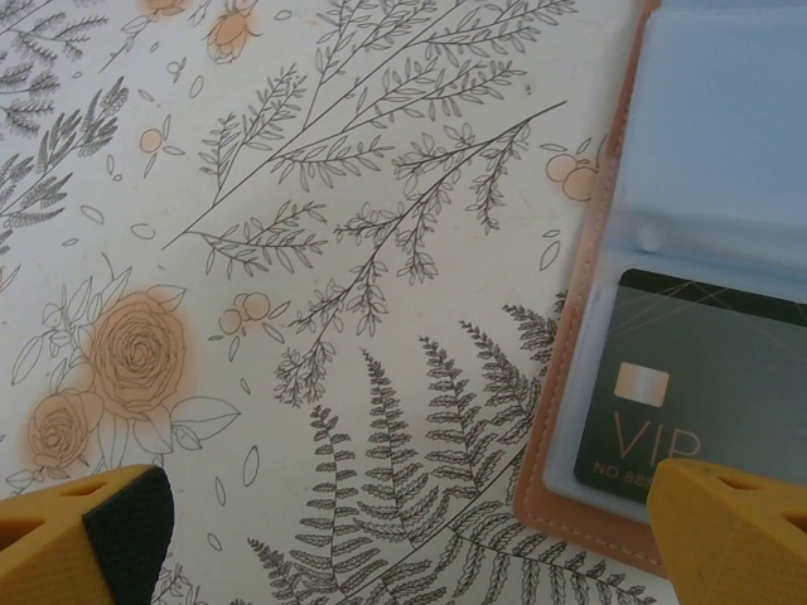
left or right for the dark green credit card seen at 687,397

right

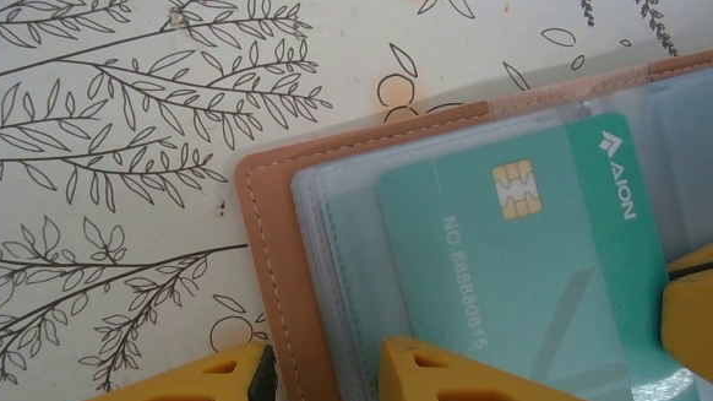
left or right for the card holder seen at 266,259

left

